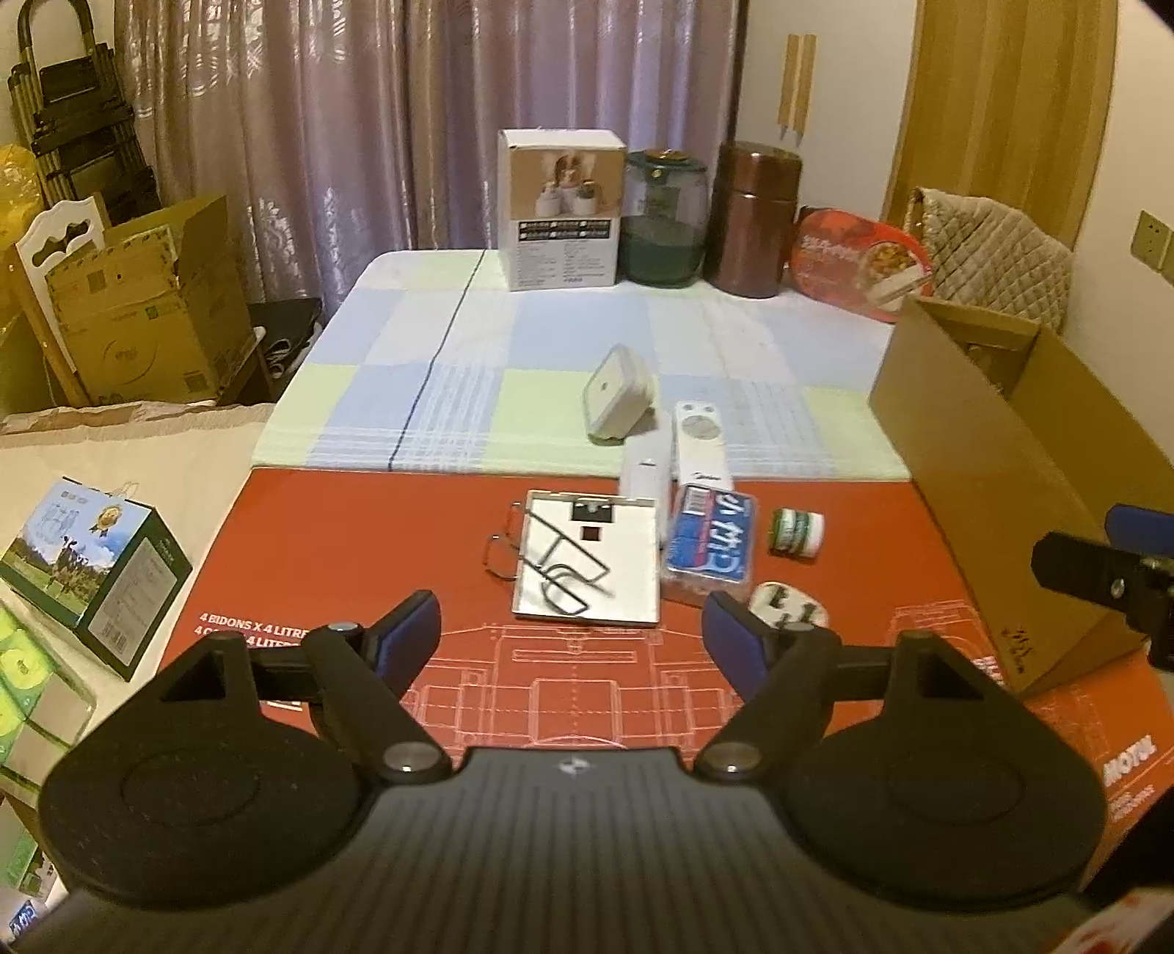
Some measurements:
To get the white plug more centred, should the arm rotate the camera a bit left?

No

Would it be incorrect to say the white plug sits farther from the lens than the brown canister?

Yes

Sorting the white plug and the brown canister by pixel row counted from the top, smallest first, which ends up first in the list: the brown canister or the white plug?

The brown canister

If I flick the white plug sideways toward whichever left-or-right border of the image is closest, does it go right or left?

Right

